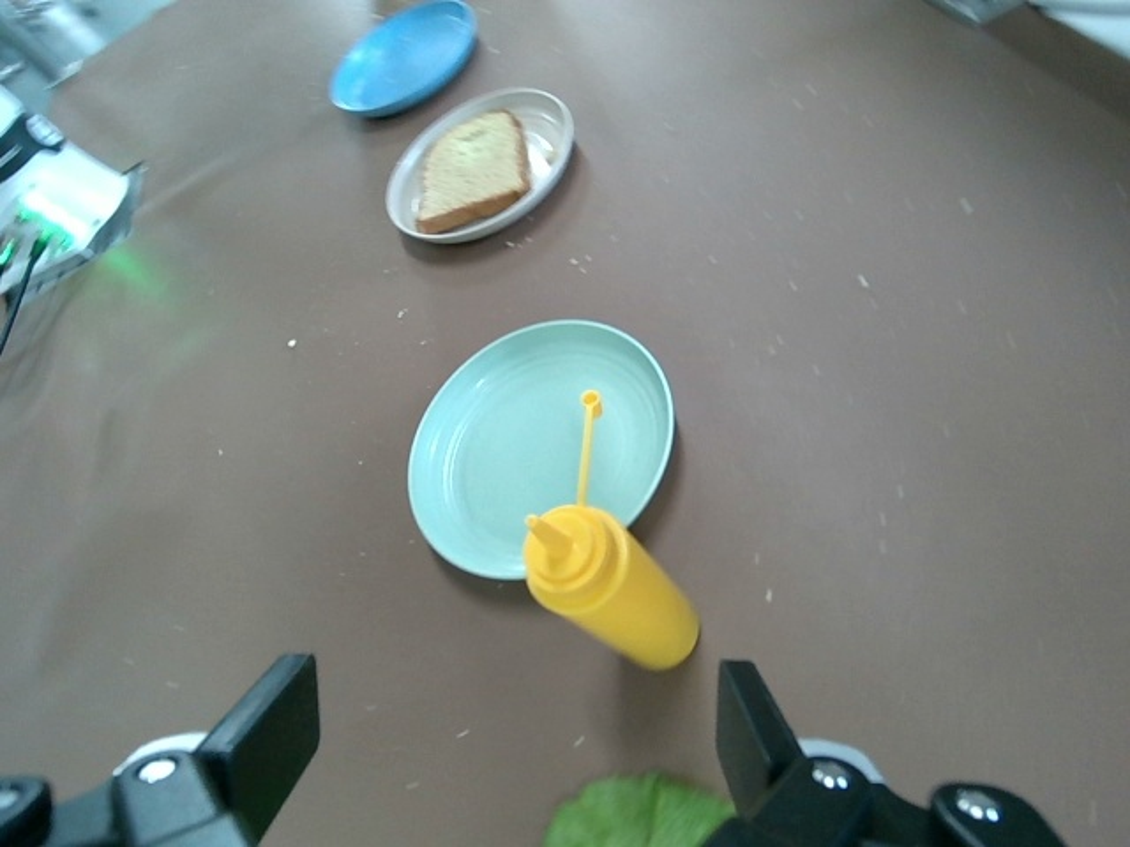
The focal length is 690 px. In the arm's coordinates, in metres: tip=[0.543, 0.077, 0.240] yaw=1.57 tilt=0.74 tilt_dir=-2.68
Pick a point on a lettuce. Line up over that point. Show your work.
Lettuce: pixel (647, 812)
Spot straight below the gripper: (721, 751)
Offset right in the image ≈ -0.040 m
Offset up in the image ≈ -0.028 m
Image right, in the arm's axes = (cos(yaw), sin(yaw)) = (cos(1.57), sin(1.57)) = (0.001, 1.000)
Image up, in the arm's axes = (-sin(yaw), cos(yaw)) = (-1.000, 0.001)
Move = offset right * image right + offset up * image up = -0.040 * (0.001, 1.000) + (-0.028) * (-1.000, 0.001) = (0.028, -0.040) m
Target = tip + move = (0.543, 0.077) + (0.028, -0.040) = (0.571, 0.037) m
Length of the move = sqrt(0.028^2 + (-0.040)^2) = 0.049 m
Lined up to begin with (within 0.02 m)? 0.049 >= 0.02, so no
